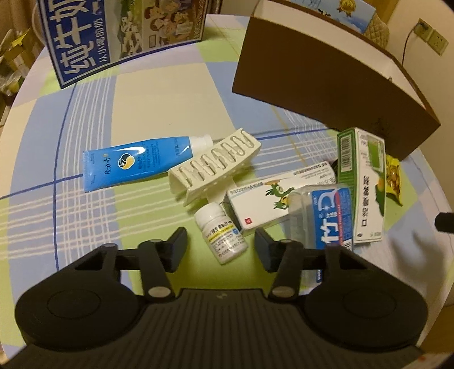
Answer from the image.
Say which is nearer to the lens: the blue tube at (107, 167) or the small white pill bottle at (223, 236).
I'd say the small white pill bottle.
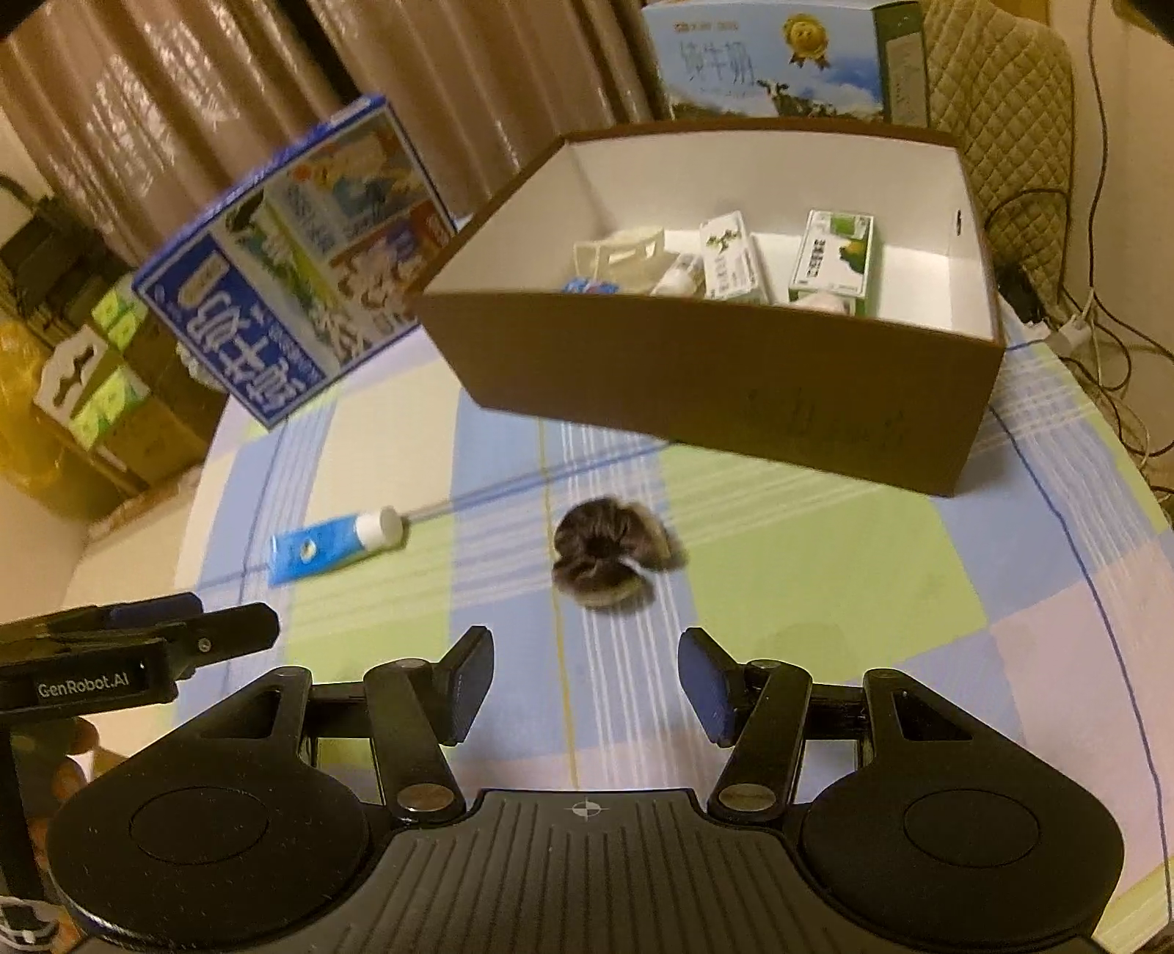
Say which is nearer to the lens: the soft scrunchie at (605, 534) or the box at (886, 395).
I'd say the box.
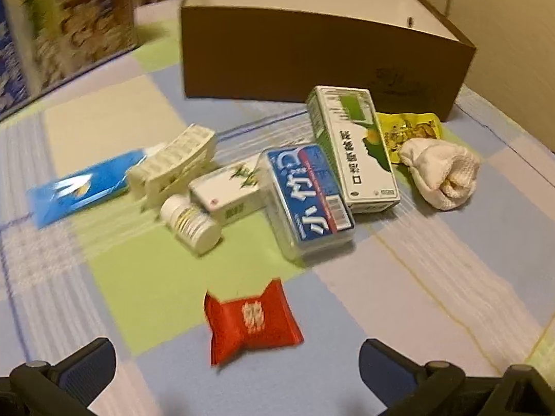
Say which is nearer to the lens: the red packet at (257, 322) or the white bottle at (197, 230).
I'd say the red packet.
